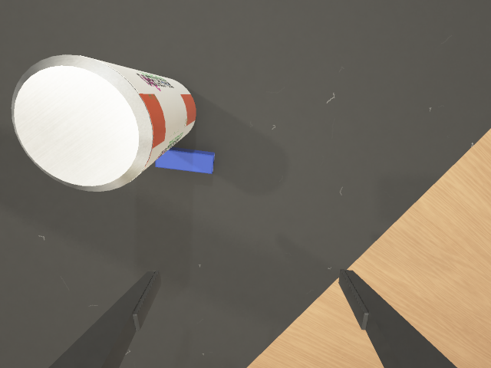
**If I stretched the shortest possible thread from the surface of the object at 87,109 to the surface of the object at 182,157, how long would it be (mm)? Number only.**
5

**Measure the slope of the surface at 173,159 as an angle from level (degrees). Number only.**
0

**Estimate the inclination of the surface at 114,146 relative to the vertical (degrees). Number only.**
90

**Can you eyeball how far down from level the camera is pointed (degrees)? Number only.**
70

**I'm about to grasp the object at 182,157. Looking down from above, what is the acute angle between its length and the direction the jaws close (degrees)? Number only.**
9

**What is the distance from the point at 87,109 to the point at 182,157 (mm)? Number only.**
130

